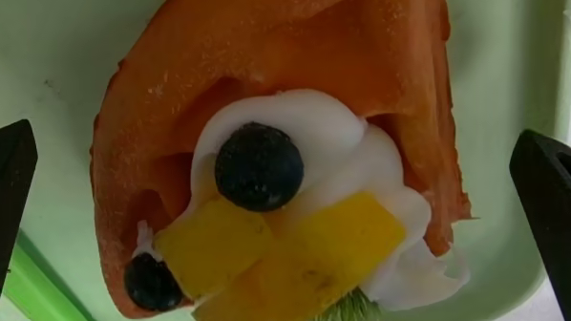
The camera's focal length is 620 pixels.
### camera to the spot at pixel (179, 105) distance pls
9.9 centimeters

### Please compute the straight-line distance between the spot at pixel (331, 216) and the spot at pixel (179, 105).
3.0 centimeters

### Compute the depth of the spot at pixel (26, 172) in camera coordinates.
11.0 centimeters

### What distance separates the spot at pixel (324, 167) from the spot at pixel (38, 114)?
8.0 centimeters

